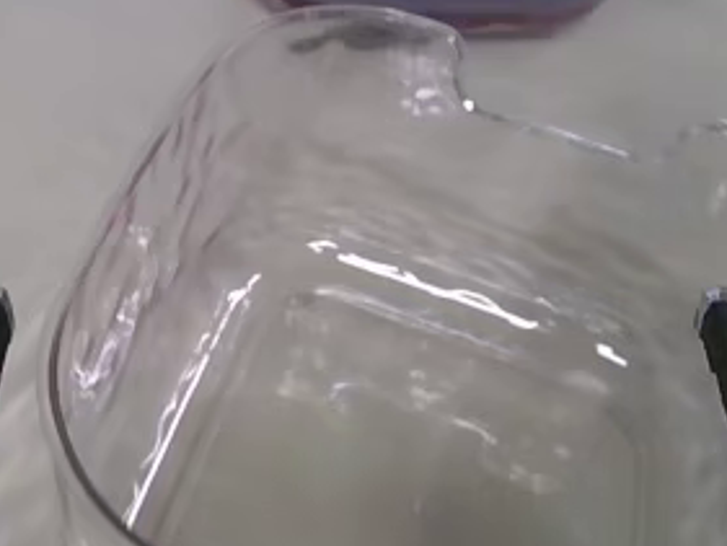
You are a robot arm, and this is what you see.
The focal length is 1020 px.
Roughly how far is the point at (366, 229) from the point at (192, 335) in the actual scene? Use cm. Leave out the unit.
6.6
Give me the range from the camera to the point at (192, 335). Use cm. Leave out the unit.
24.8
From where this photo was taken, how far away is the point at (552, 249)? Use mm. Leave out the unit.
305
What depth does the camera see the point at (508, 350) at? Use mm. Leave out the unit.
274
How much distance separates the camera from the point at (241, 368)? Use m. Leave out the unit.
0.248
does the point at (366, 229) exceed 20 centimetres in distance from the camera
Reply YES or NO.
YES
